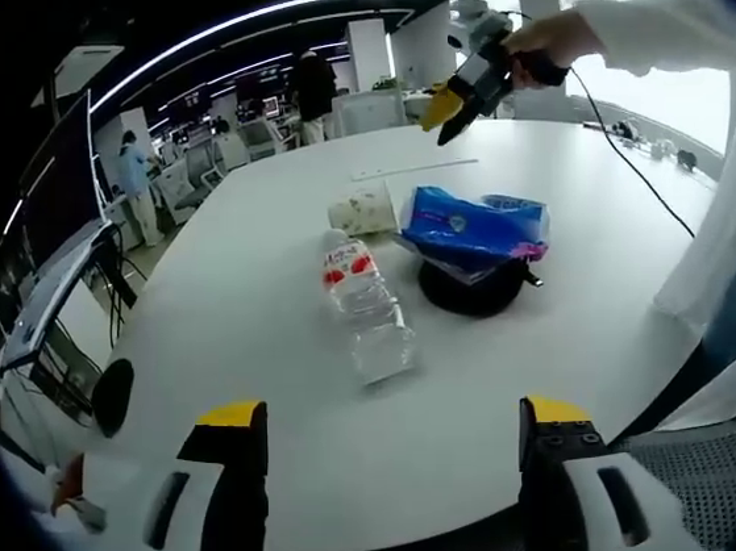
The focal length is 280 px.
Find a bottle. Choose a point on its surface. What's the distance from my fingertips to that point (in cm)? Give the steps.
Where the fingertips would meet: pixel (388, 388), depth ≈ 12.4 cm
Bottle: pixel (368, 309), depth ≈ 20.5 cm
Forward = object depth - fingertip depth = 20.5 - 12.4 = 8.1 cm
Right of the fingertips ≈ -1.7 cm
Down from the fingertips ≈ -3.0 cm
Straight-line distance = sqrt(forward^2 + right^2 + down^2) = sqrt(8.1^2 + (-1.7)^2 + (-3.0)^2) = 8.8 cm
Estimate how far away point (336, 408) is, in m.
0.19
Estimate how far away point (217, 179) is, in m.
2.42
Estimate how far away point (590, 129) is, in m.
1.03
